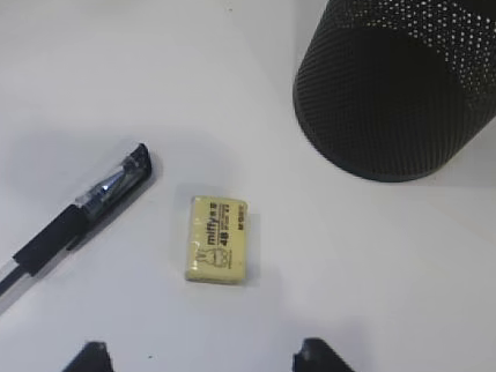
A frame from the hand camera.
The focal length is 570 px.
I need the width of the eraser seen at (219, 240).
Answer:
I'd estimate 0.9 inches.
real length of the eraser seen at (219, 240)?
Answer:
Best guess, 1.3 inches.
What is the distance between the camera and the black pen holder seen at (413, 76)?
Answer:
Around 7.4 inches.
distance the eraser seen at (219, 240) and the black pen holder seen at (413, 76)
Answer:
It comes to 3.4 inches.
